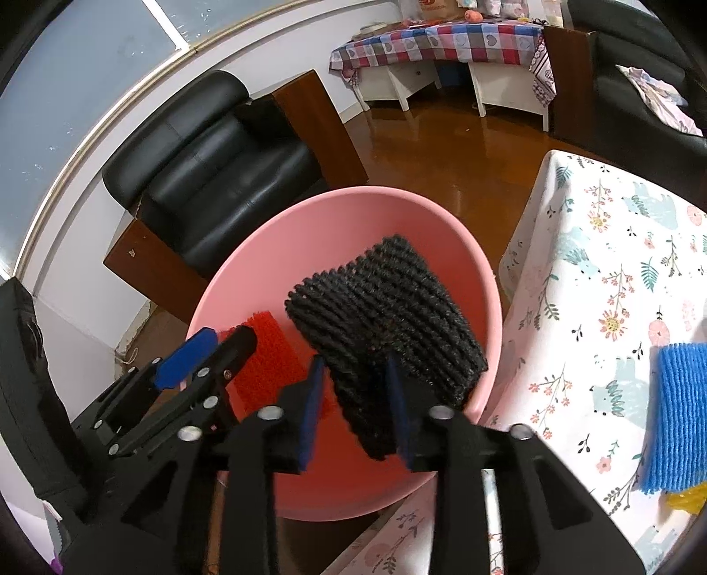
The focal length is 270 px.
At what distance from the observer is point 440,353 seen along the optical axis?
4.25 inches

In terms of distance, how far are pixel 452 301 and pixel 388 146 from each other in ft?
4.43

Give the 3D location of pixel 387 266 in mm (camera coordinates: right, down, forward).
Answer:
(17, -13, 140)

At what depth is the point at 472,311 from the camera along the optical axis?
0.13 m

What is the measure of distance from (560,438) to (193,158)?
1343 millimetres

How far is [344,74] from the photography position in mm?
1361

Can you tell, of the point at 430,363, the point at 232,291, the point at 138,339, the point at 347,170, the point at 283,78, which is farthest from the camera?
the point at 138,339

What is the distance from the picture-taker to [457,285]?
0.15 meters

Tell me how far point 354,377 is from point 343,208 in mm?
144

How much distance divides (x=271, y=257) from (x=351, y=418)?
170mm

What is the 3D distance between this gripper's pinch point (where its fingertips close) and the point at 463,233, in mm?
90

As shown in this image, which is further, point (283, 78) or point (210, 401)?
point (283, 78)

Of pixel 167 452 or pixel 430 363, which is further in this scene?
pixel 430 363

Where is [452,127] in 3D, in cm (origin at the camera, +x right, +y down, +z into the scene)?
(49.3, -82.7, 113.1)

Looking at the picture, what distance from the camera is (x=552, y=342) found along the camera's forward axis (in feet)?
0.39

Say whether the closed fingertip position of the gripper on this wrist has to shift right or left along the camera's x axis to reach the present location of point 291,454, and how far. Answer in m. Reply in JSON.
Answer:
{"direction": "left", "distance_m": 0.018}

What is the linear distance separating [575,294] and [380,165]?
3.909 feet

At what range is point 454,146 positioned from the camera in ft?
3.44

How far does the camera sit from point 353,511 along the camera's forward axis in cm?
9.0

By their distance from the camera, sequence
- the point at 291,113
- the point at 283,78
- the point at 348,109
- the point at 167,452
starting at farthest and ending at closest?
the point at 348,109, the point at 283,78, the point at 291,113, the point at 167,452

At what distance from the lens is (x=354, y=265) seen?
14.6 centimetres

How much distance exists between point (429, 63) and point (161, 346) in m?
2.35

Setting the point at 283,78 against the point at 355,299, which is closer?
the point at 355,299

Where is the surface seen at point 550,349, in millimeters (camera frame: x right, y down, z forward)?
(106, 31, 117)

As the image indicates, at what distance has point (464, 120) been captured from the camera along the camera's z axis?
3.717 feet

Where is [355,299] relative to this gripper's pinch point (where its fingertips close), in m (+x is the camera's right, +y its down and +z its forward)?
(-0.001, -0.033, 0.005)

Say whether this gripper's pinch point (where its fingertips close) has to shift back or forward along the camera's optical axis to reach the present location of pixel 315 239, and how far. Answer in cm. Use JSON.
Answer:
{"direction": "forward", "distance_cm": 10.9}
